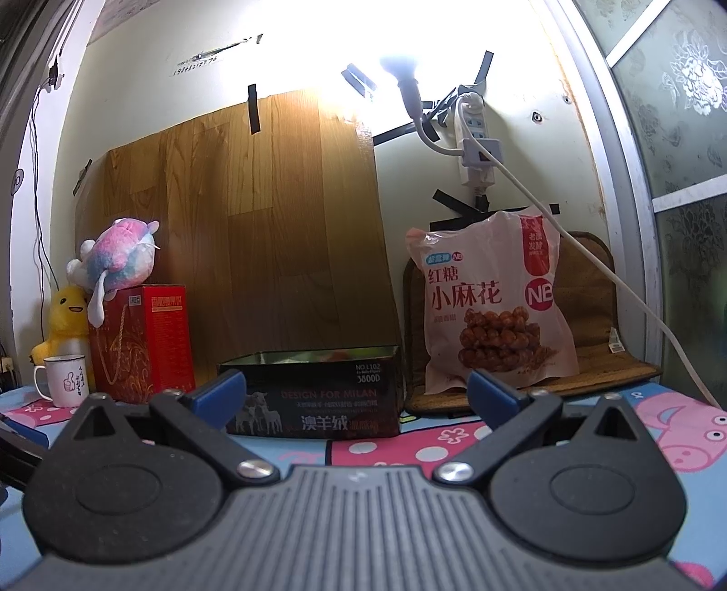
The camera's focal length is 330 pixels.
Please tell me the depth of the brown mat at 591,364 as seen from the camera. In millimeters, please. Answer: 418 millimeters.
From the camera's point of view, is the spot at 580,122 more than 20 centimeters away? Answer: Yes.
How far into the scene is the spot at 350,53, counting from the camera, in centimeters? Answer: 54.8 centimeters.
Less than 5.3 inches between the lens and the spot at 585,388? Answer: No.
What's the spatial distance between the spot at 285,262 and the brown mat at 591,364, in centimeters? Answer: 52.0 centimeters.
